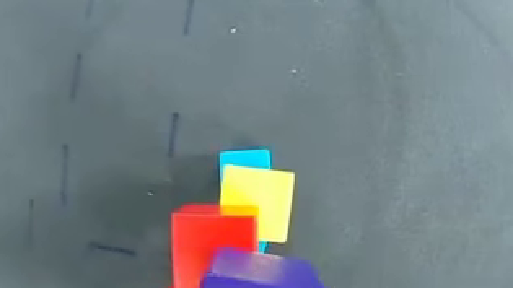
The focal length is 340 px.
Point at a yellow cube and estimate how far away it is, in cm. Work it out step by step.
Position in the image: (249, 186)
Edges: (219, 199), (291, 207)
Apparent size = √((291 − 219)² + (207 − 199)²) = 72 px
Actual size ≈ 3.0 cm
Distance from the camera = focal length × actual size / apparent size = 340 × 3.0 / 72 = 14.2 cm
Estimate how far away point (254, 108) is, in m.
0.231
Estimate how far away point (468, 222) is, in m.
0.233
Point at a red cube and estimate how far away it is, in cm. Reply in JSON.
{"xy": [202, 226], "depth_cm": 11.5}
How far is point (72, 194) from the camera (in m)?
0.234
